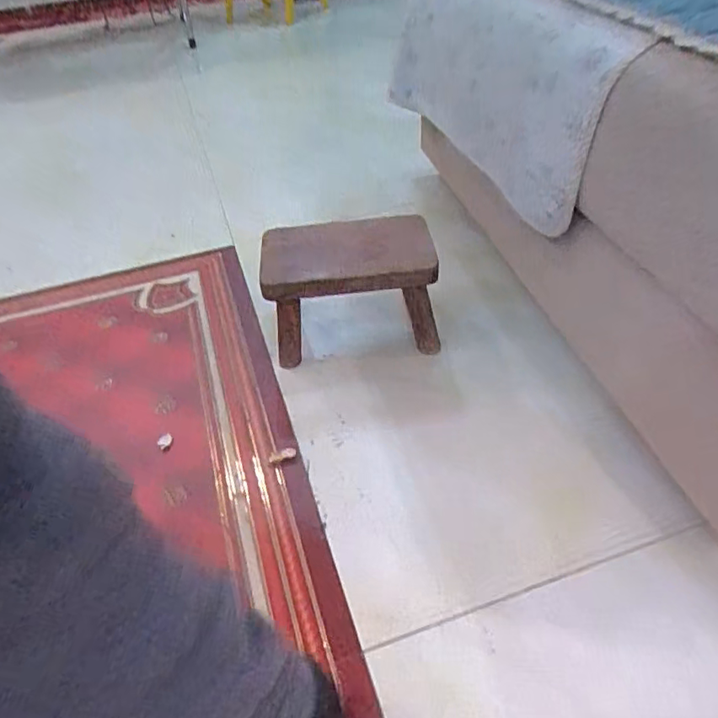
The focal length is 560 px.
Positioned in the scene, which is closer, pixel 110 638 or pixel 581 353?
pixel 110 638

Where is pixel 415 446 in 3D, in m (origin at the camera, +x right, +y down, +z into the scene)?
(0.069, 0.107, 0.684)

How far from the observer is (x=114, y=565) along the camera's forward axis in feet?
0.707

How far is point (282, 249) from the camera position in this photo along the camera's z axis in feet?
2.453

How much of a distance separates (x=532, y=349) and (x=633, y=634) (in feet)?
1.135

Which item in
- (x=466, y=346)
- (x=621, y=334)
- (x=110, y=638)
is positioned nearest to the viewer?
(x=110, y=638)

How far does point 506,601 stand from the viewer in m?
0.538

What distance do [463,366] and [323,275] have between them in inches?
9.05

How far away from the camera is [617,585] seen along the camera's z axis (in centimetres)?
53.6

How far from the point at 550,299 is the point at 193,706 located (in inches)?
25.85

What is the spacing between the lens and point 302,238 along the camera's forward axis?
2.506 feet

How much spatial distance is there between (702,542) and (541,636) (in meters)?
0.197

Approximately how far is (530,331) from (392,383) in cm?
20.1

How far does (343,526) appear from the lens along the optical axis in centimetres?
61.8

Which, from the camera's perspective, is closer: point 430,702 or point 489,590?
point 430,702

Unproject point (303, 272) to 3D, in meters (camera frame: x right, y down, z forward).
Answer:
(-0.071, -0.111, 0.712)

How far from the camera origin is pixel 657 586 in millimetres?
533

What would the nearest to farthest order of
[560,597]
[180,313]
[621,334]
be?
[560,597] < [621,334] < [180,313]

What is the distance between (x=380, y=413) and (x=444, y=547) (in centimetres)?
19.6

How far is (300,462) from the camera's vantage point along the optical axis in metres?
0.681

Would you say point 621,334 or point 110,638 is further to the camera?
point 621,334

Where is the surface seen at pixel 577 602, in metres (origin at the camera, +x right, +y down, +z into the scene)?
(0.208, 0.232, 0.528)

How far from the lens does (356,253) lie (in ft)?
2.395
